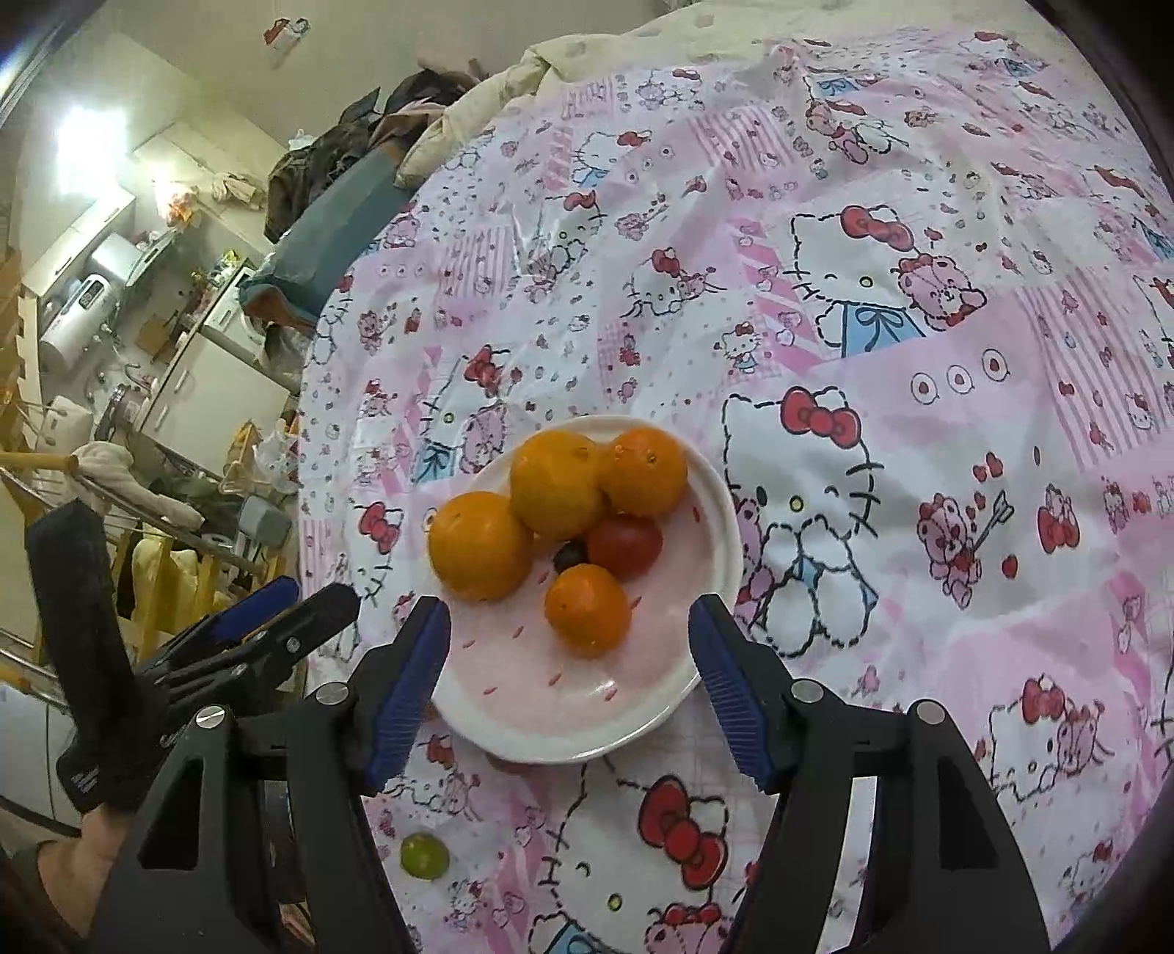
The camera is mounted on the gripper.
Q1. Which one is physically more compact, the orange located at <478, 548> or the dark red tomato located at <625, 544>?
A1. dark red tomato

Q2. Relative to the orange located at <478, 548>, how far left/right, up/down and forward/back is the dark red tomato located at <625, 544>, using the camera's directions? [centimeters]
A2. right by 8 / up by 0 / back by 2

Q3. Which way does the plate located at <511, 690> have to go in the picture to reach the dark red tomato located at <625, 544>? Up or down?
A3. up

Q4. What camera-frame translation would place the dark fruit located at <572, 551> exactly where the plate located at <511, 690> is (left/right, up/down, forward/back)? [centimeters]
A4. left by 3 / down by 8 / back by 1

